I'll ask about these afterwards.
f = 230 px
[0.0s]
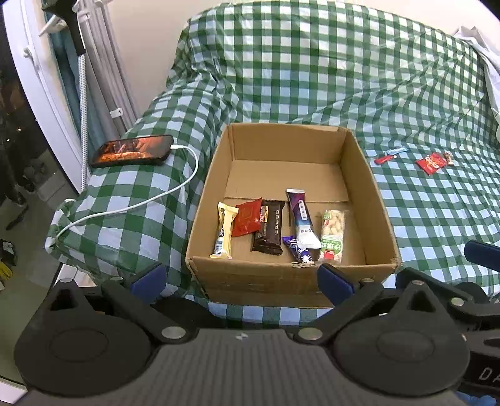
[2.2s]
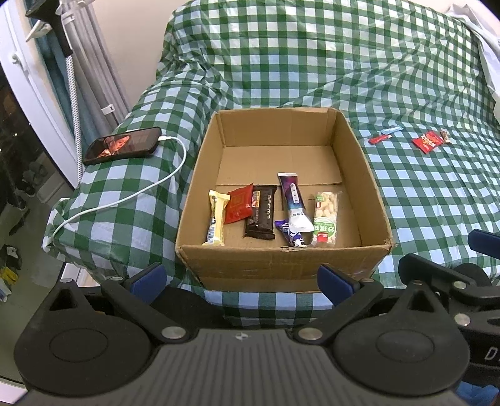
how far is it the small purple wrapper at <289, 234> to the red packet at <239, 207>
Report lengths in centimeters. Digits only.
10.7
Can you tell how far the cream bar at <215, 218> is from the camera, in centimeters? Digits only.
39.2
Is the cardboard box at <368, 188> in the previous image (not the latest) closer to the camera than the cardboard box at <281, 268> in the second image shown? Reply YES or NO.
NO
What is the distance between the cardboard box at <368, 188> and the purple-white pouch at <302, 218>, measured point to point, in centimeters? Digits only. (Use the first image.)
13.5
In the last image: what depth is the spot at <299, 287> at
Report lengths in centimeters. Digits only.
34.1
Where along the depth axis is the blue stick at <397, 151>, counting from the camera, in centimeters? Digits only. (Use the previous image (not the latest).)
59.2
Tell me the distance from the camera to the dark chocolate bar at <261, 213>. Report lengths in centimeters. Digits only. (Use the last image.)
40.6
